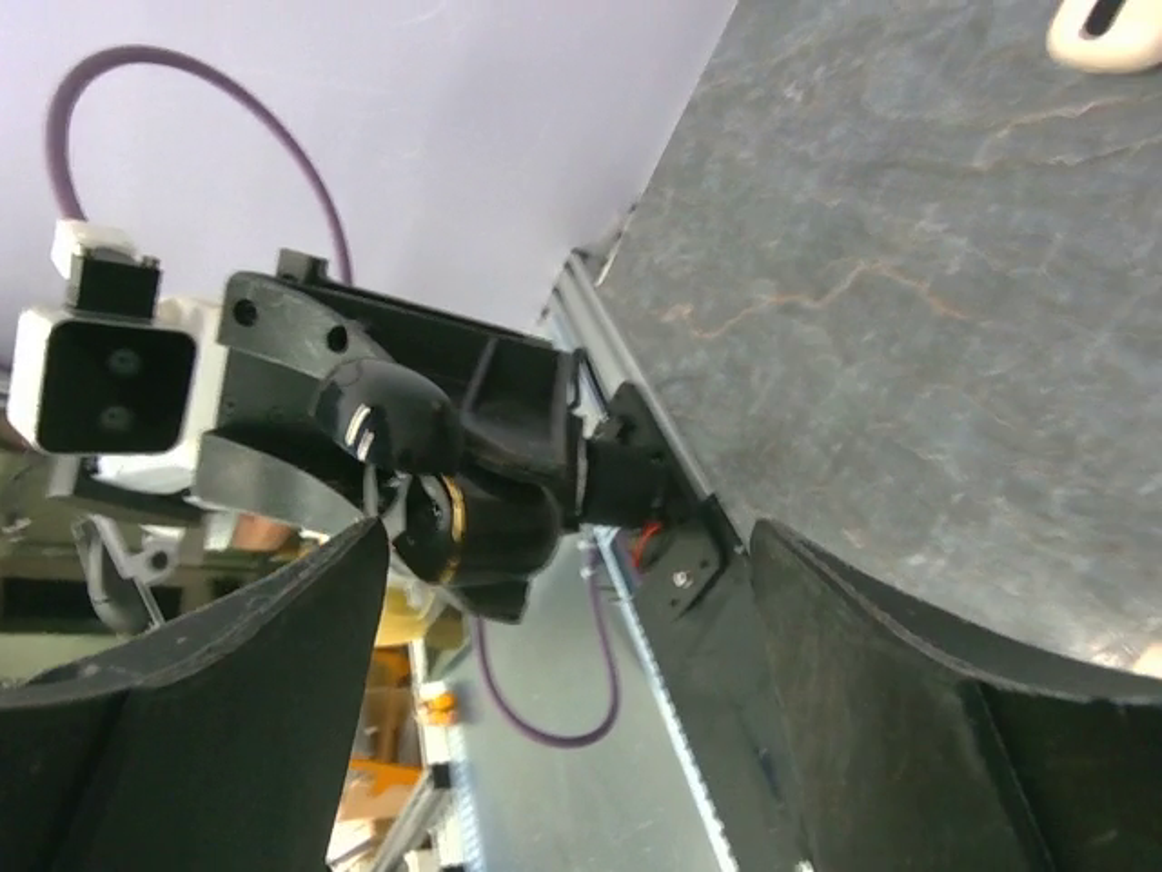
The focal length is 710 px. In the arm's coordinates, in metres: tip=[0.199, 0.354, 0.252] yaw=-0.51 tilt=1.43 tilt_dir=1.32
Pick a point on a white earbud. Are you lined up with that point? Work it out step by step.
White earbud: pixel (1095, 35)
Spot straight below the gripper: (568, 536)
Error right in the image ~ 0.064 m
Error up in the image ~ 0.218 m
Image right, in the arm's axes = (cos(yaw), sin(yaw)) = (cos(-0.51), sin(-0.51)) = (0.873, -0.488)
Image up, in the arm's axes = (-sin(yaw), cos(yaw)) = (0.488, 0.873)
Move = error right * image right + error up * image up = 0.064 * (0.873, -0.488) + 0.218 * (0.488, 0.873) = (0.162, 0.159) m
New position = tip + move = (0.199, 0.354) + (0.162, 0.159) = (0.361, 0.513) m
Length of the move = sqrt(0.162**2 + 0.159**2) = 0.227 m
Lined up (within 0.02 m)? 0.227 >= 0.02, so no
